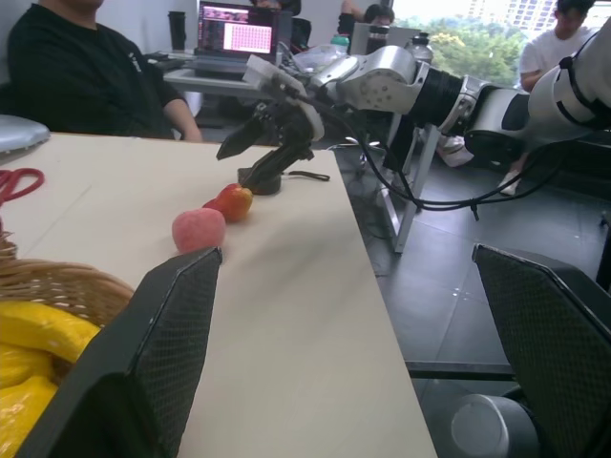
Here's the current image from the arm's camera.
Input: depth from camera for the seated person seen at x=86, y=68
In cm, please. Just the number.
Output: 98.4
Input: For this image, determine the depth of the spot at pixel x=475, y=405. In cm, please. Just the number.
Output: 41.2
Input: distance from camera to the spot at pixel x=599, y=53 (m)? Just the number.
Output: 0.278
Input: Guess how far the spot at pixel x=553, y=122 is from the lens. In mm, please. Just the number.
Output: 335
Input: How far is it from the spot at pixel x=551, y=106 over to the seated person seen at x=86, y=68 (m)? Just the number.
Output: 1.075
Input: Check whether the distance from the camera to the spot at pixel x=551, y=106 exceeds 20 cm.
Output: Yes
